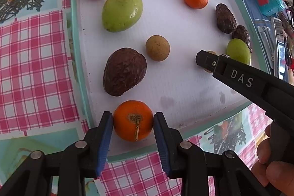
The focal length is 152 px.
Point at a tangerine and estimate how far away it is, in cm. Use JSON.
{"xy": [133, 125], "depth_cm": 11.6}
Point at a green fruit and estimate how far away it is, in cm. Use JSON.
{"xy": [239, 51], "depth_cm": 16.8}
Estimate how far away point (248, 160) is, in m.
0.180
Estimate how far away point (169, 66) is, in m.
0.168
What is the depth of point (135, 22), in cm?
14.3
